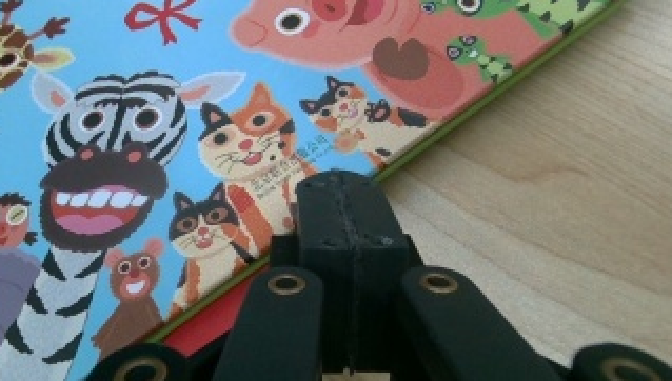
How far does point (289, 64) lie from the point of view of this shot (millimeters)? 126 mm
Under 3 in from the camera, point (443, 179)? no
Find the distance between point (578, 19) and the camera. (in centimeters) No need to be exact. 13 cm
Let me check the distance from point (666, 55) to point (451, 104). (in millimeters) 70 mm
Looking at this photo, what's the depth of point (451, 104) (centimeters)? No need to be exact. 12 cm
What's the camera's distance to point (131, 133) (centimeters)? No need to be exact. 13 cm
